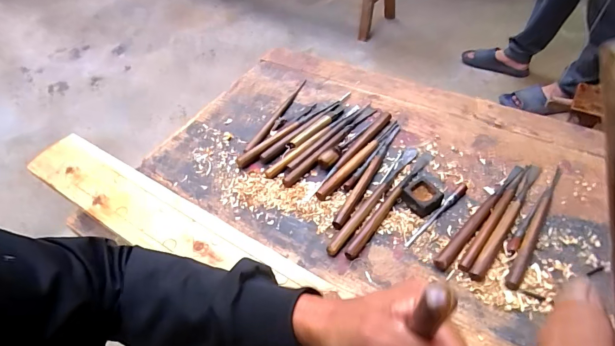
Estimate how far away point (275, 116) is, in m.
0.741
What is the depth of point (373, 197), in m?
0.583
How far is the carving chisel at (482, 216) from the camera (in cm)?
55.2
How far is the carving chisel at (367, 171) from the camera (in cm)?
62.2
